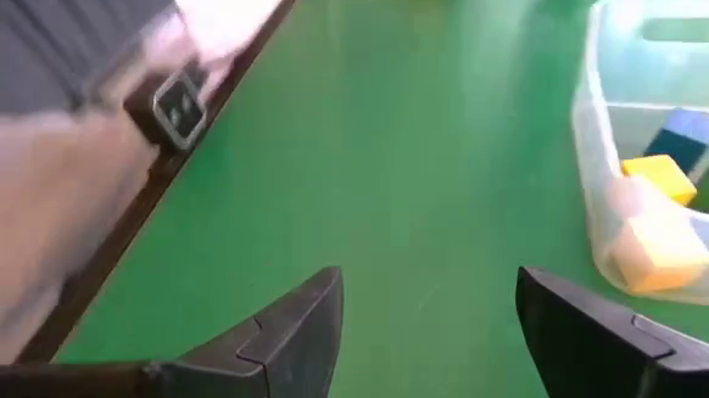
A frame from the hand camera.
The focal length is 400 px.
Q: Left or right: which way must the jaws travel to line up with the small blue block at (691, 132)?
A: Right.
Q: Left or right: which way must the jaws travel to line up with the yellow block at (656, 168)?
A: Right.
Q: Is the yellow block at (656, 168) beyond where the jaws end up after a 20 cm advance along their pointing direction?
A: No.
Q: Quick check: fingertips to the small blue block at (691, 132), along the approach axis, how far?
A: Approximately 15.5 cm.
